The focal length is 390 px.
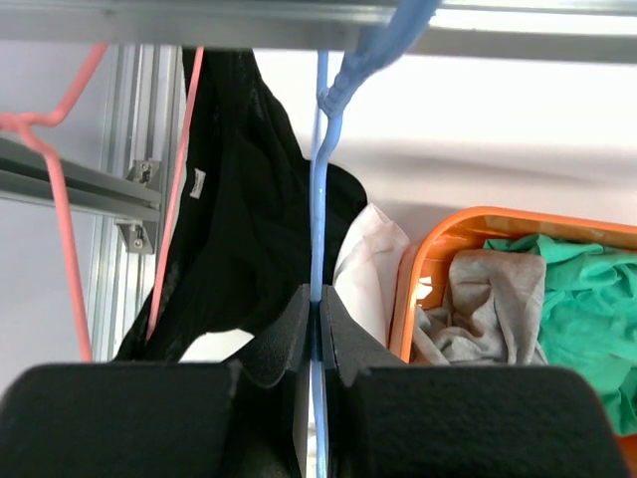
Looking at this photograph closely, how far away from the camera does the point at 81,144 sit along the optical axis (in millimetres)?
530

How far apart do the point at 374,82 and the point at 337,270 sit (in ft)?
0.881

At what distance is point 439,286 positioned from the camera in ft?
1.668

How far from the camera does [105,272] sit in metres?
0.555

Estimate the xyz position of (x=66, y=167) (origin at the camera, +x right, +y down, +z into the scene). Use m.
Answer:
(-0.206, -0.063, 0.312)

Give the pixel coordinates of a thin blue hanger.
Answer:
[320,199]

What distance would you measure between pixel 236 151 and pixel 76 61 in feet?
1.159

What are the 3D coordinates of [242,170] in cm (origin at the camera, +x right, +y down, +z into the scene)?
(-6.9, -6.6, 34.5)

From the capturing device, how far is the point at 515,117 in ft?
1.763

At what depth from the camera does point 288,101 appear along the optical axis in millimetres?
540

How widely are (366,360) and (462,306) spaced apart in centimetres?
41.7

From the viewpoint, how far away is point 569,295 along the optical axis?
1.412 ft

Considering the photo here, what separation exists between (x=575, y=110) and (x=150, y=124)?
1.900 feet

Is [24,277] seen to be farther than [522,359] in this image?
Yes

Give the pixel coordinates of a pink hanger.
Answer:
[60, 179]

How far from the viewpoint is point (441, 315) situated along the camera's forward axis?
19.10 inches

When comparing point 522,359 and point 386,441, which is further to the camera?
point 522,359

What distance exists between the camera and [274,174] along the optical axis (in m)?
0.425

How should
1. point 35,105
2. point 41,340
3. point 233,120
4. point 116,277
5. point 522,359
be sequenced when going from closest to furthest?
point 233,120
point 522,359
point 35,105
point 41,340
point 116,277
